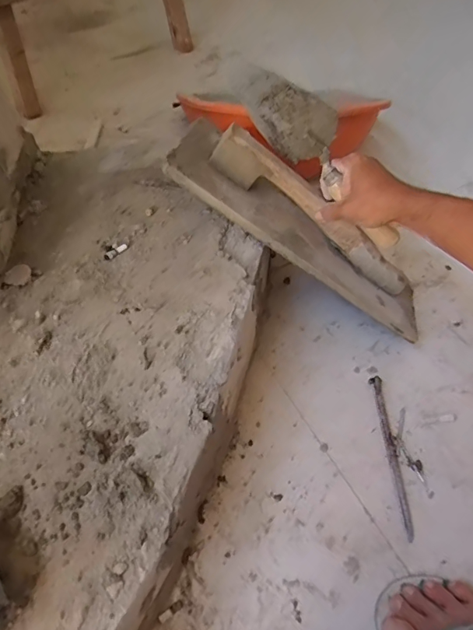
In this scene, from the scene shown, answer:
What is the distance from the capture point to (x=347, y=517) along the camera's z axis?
0.55m

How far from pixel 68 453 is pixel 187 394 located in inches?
5.17

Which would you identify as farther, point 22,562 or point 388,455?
point 388,455

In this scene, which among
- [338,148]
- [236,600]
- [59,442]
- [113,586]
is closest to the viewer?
[113,586]

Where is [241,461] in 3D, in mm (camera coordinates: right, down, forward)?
(7, 200, 589)

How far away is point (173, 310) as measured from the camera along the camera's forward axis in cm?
53.0

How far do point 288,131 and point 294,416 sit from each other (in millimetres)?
390

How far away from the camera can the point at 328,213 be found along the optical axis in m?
0.58

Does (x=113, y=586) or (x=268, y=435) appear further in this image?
(x=268, y=435)

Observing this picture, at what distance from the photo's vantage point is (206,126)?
63.4 cm

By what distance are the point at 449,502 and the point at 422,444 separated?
0.08m

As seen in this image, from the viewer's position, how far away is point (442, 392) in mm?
649

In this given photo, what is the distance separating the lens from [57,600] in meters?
0.36

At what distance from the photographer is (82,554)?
1.252ft

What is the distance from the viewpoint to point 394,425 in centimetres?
61.4

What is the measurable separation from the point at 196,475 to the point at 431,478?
31.4cm

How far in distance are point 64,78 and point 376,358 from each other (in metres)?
1.01

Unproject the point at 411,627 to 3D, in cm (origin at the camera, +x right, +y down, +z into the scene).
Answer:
(19.0, 34.0, 47.1)

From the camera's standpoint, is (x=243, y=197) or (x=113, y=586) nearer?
(x=113, y=586)

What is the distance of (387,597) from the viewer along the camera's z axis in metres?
0.50

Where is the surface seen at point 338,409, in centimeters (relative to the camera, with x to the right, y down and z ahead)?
(14.9, 13.8, 63.0)

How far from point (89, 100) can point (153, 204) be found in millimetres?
616

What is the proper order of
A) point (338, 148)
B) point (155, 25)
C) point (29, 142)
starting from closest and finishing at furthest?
point (29, 142), point (338, 148), point (155, 25)
